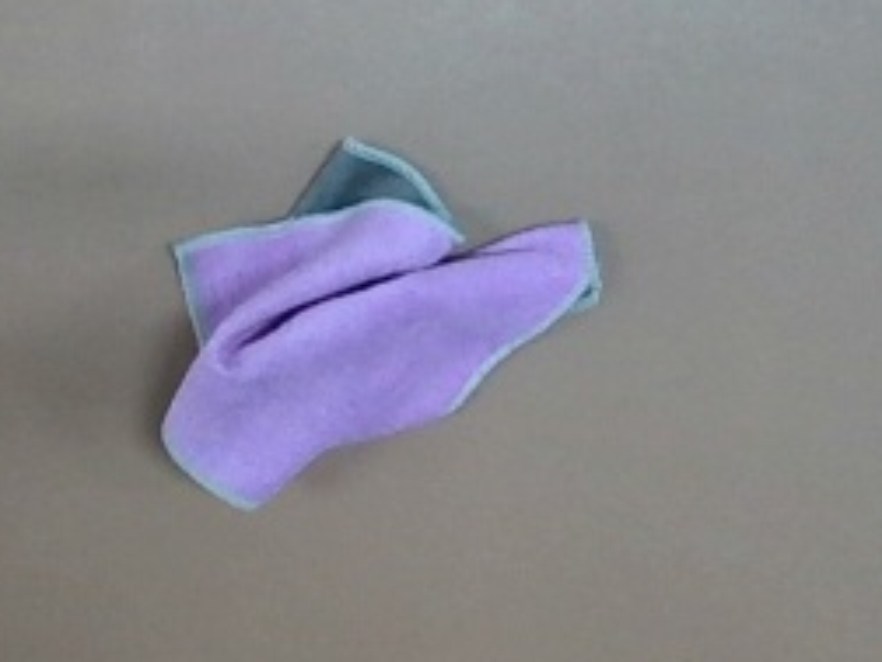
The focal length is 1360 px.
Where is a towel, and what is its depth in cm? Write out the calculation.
Position in the image: (355, 316)
Edge pixels: (295, 205), (429, 422)
Span in pixels = √((429 - 295)² + (422 - 205)²) = 255 px
Physical span ≈ 11.8 cm
Distance from the camera = focal length · physical span / span in pixels = 1360 · 11.8 / 255 = 62.9 cm
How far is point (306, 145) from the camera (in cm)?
62.4
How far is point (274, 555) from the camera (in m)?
0.650
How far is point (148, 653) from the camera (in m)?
0.656
